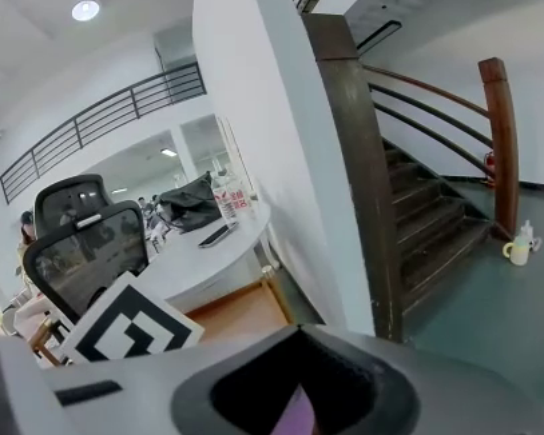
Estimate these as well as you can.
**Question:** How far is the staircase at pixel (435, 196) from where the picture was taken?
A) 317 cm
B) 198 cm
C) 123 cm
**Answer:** C

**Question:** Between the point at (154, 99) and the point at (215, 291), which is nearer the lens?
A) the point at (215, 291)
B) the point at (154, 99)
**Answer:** A

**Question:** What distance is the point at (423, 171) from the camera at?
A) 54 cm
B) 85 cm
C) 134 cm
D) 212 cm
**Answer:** C

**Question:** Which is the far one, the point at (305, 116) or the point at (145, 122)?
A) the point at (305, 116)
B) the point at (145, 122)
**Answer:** B

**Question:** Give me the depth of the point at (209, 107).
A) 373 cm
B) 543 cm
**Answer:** A

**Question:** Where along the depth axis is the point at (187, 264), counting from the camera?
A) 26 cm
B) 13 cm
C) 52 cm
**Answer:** C

